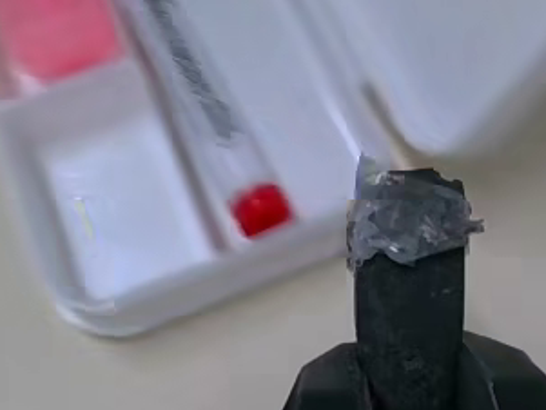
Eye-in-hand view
The camera is separated from the spot at (x=438, y=118) by 0.162 m.
The camera is separated from the spot at (x=164, y=93) by 0.187 m.
The camera is separated from the spot at (x=238, y=169) by 0.173 m.
The camera is separated from the spot at (x=80, y=73) by 0.191 m.
The camera is separated from the spot at (x=418, y=51) by 0.171 m.
The camera is separated from the spot at (x=164, y=178) by 0.183 m.
